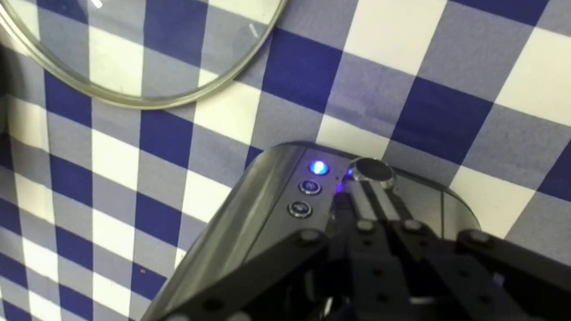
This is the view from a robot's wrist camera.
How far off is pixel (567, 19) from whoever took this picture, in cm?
Somewhere near 18.8 cm.
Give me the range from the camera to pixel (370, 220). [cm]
About 13.1 cm.
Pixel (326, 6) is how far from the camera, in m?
0.222 m.
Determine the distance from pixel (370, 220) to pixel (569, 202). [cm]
Estimated: 16.2 cm.
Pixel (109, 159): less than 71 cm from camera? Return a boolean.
True
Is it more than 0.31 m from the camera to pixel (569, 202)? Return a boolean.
False
